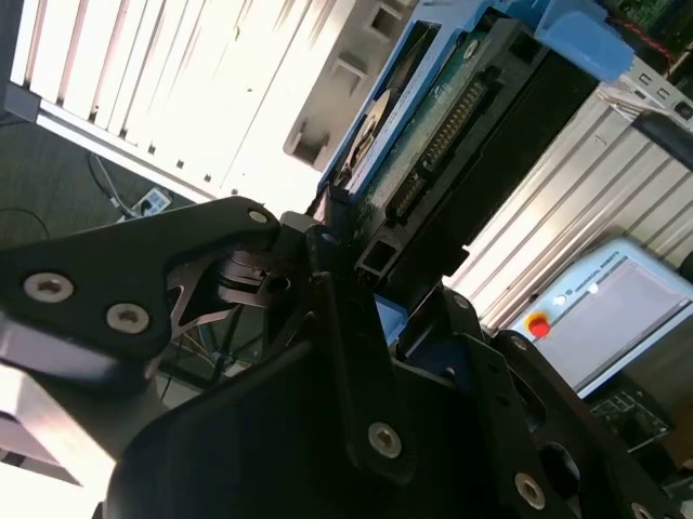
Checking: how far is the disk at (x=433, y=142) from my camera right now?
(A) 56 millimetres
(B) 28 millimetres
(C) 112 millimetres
C
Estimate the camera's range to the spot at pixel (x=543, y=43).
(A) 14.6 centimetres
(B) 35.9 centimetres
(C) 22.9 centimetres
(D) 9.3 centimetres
D
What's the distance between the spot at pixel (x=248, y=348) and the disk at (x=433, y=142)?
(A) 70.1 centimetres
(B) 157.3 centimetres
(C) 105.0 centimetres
B
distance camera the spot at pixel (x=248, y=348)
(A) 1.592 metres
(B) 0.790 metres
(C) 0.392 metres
A
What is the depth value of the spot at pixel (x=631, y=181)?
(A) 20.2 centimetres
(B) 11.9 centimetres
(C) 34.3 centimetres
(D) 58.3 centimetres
D
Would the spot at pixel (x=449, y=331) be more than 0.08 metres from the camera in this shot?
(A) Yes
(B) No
A
